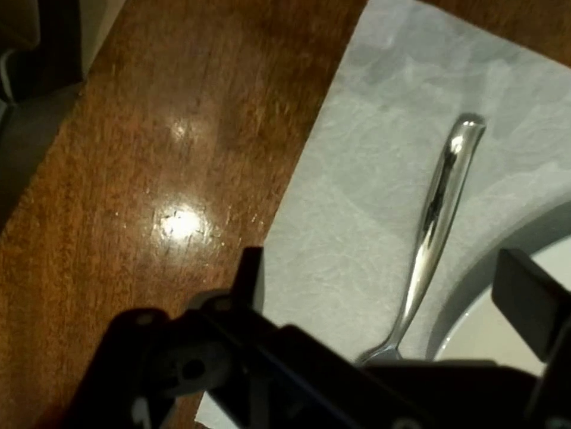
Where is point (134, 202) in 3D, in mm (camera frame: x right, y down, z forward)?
(-79, -6, 230)

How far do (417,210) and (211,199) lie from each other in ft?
0.36

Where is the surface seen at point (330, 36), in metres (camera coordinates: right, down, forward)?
(0.021, -0.081, 0.200)

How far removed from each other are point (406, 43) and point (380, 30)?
0.01 meters

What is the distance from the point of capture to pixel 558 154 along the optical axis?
0.729 ft

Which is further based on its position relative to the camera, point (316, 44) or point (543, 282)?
point (316, 44)

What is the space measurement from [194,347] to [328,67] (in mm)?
145

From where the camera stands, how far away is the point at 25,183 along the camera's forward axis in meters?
0.21

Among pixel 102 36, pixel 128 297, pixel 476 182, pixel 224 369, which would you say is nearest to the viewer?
pixel 224 369

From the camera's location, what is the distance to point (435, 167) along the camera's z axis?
0.737 ft

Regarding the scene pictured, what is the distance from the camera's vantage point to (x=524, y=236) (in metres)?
0.24

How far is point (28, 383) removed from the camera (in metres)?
0.28

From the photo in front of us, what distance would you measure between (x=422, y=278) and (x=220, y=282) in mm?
114

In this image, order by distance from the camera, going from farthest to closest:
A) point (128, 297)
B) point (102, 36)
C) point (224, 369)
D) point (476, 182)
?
point (128, 297) → point (476, 182) → point (102, 36) → point (224, 369)

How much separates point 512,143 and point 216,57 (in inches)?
6.02

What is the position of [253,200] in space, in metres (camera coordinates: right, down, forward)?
(-0.017, -0.007, 0.231)

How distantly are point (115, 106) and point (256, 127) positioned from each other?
2.67 inches

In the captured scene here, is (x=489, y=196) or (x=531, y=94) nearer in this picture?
(x=531, y=94)

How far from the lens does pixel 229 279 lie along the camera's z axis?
0.818 feet

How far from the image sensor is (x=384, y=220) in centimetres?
23.6

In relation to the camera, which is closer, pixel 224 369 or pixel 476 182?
pixel 224 369

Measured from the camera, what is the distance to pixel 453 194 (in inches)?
8.98

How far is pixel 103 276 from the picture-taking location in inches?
9.73
